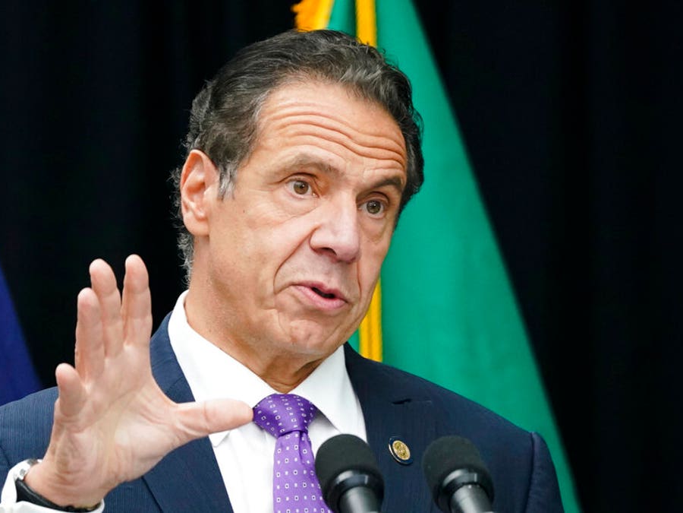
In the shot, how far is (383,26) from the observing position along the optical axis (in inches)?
269

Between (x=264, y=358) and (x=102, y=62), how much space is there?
1.59 meters

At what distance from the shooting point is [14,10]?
21.0 feet

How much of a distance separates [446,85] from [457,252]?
0.48 meters

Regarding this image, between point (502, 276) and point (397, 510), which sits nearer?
point (397, 510)

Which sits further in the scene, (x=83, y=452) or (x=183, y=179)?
(x=183, y=179)

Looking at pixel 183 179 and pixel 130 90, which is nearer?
pixel 183 179

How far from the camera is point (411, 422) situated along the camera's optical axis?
529 cm

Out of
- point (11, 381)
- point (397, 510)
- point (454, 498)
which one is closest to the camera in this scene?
point (454, 498)

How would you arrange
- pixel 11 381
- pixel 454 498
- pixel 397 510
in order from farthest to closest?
pixel 11 381 > pixel 397 510 > pixel 454 498

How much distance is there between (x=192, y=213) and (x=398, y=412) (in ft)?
1.95

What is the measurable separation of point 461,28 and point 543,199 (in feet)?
1.65

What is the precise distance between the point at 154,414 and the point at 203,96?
1878 mm

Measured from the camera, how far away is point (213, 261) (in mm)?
5223

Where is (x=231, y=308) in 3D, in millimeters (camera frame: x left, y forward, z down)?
(216, 5144, 102)

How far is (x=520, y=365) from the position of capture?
6.70 m

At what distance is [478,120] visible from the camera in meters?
6.84

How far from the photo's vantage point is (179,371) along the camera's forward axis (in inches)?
199

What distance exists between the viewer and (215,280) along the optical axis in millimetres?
5207

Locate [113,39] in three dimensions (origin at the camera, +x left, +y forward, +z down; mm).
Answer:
(568, 6507, -539)

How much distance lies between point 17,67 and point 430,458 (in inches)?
120

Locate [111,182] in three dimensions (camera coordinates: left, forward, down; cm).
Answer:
(57, 645, -18)

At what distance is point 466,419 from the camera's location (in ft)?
18.0
